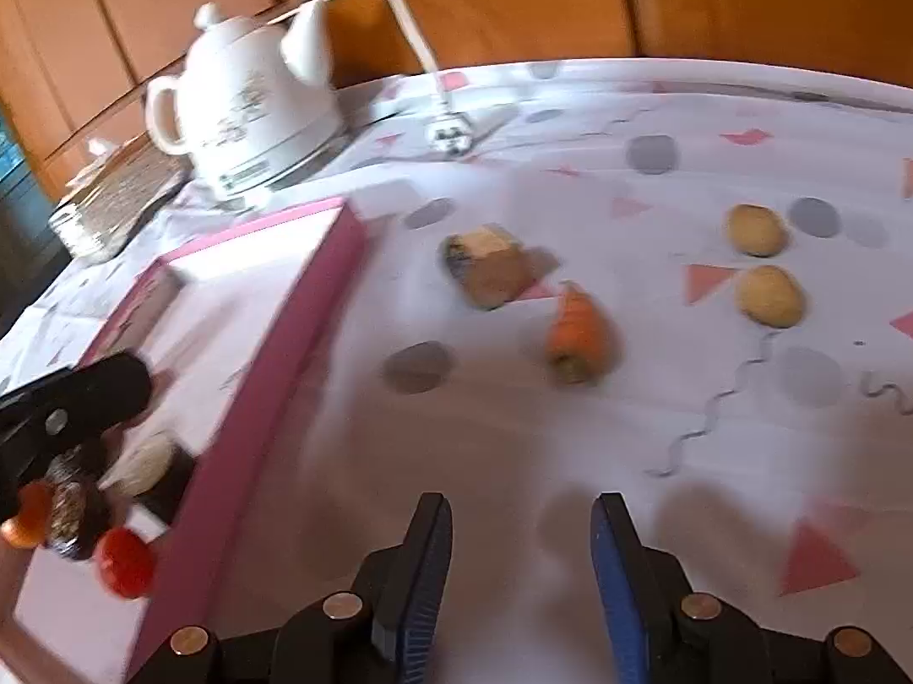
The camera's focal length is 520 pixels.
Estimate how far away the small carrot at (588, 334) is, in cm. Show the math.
Real span ≈ 2.4 cm
Edges: (549, 331), (610, 337)
Span in pixels = √((610 − 549)² + (337 − 331)²) = 61 px
Depth = focal length × real span ÷ span in pixels = 520 × 2.4 ÷ 61 = 20.5 cm
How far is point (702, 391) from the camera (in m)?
0.185
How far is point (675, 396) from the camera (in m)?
0.186
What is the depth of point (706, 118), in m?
0.321
